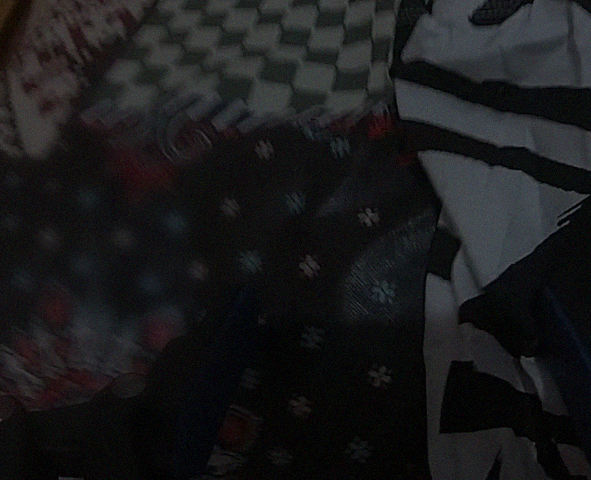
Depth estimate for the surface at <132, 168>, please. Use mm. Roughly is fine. 162 millimeters
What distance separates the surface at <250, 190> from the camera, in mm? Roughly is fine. 154 millimeters
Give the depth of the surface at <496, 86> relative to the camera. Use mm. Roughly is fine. 123 millimeters
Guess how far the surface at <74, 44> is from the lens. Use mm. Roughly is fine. 209 millimeters
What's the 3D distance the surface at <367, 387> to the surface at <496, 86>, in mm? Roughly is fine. 91 millimeters
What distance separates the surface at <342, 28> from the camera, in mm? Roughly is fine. 200 millimeters
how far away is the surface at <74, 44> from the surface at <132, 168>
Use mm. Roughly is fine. 101 millimeters
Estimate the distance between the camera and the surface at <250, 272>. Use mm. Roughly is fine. 142 millimeters
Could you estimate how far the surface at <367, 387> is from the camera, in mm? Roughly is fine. 119 millimeters
